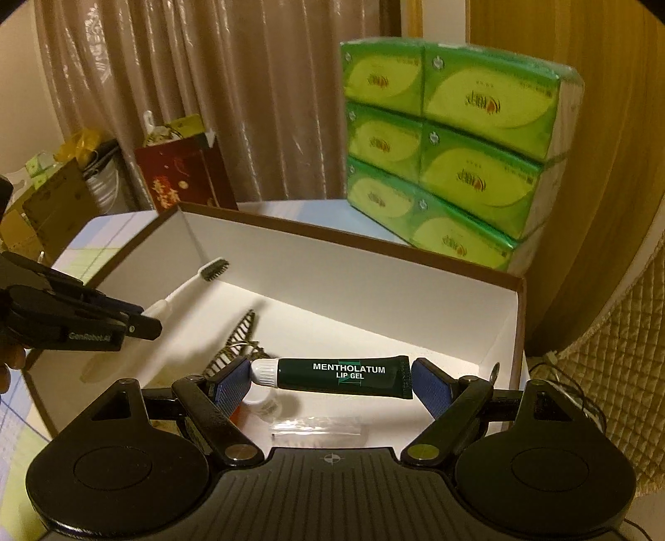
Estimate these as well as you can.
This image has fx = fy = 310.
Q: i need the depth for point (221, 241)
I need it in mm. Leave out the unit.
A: 312
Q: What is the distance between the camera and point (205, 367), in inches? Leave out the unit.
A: 11.4
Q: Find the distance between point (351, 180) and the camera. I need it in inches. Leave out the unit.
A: 16.6
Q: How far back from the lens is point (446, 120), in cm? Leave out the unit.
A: 24.8
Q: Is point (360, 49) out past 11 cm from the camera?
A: Yes.
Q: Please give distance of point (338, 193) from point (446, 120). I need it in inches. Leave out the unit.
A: 44.9
